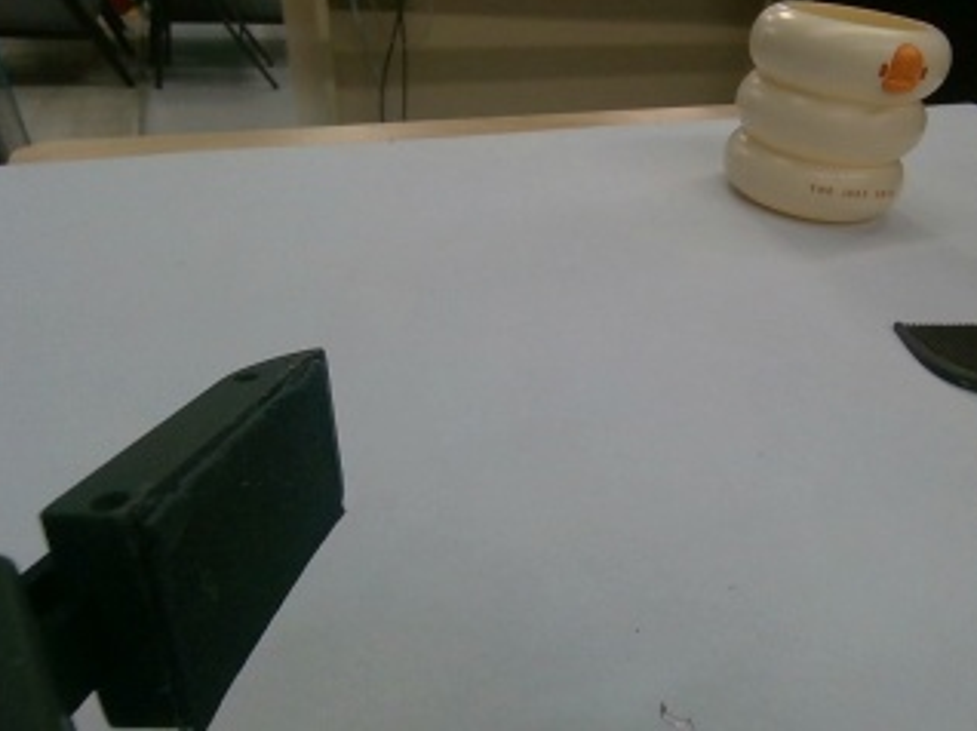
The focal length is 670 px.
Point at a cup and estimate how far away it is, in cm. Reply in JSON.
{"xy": [831, 112], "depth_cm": 33.6}
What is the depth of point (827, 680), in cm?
15.0
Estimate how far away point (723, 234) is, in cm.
34.8
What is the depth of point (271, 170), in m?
0.360
